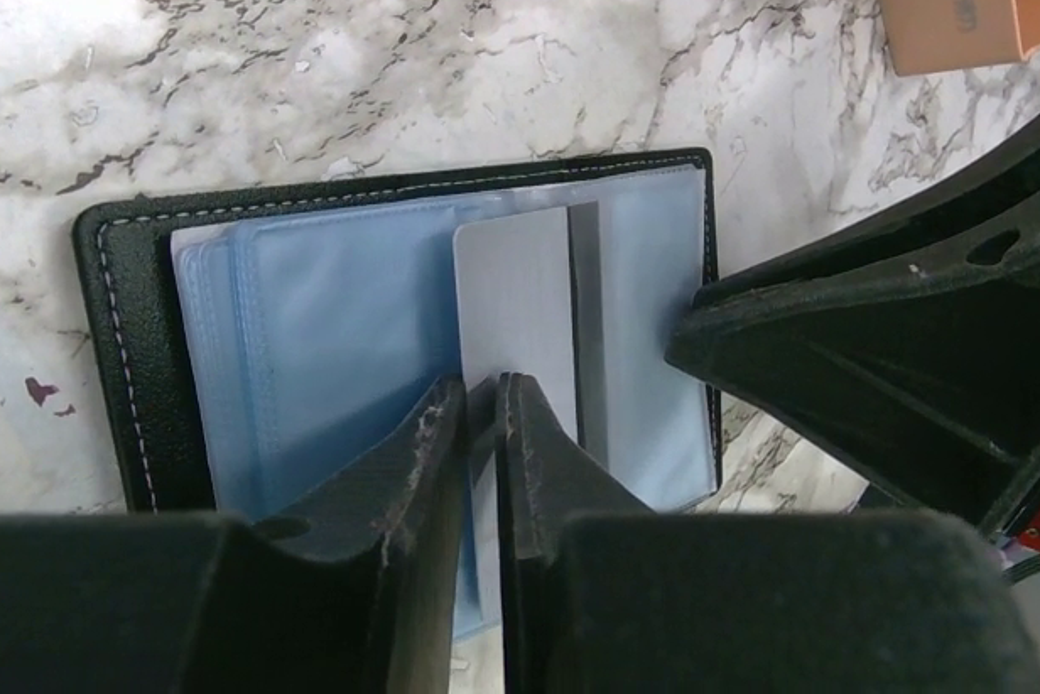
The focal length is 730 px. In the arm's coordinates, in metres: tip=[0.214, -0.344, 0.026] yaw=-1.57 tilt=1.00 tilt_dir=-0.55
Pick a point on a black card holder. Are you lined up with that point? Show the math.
Black card holder: at (124, 230)
Going straight down, the gripper lands at: (474, 387)
Offset right in the image ≈ -0.064 m
Offset up in the image ≈ 0.032 m
Image right, in the arm's axes = (cos(yaw), sin(yaw)) = (cos(-1.57), sin(-1.57)) = (0.001, -1.000)
Image up, in the arm's axes = (-sin(yaw), cos(yaw)) = (1.000, 0.001)
Move = offset right · image right + offset up · image up = -0.064 · (0.001, -1.000) + 0.032 · (1.000, 0.001) = (0.032, 0.064) m
New position = tip + move = (0.214, -0.344) + (0.032, 0.064) = (0.246, -0.280) m
Distance to move = √(0.032² + 0.064²) = 0.072 m
Lined up (within 0.02 m)? 0.072 ≥ 0.02, so no
